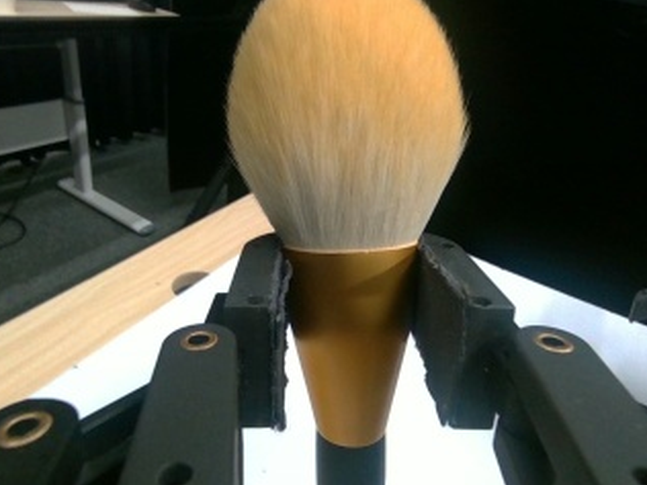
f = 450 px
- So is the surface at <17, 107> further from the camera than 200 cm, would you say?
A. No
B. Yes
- A.
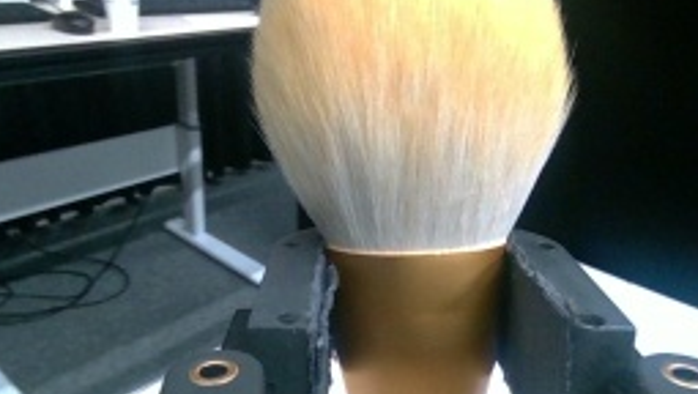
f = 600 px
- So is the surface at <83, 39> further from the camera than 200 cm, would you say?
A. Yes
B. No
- B.
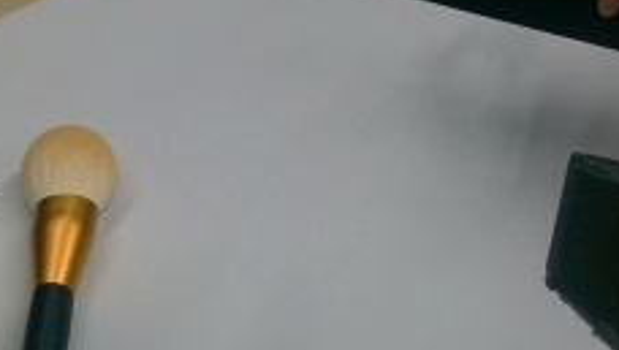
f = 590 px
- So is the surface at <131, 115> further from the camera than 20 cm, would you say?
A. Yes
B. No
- A.
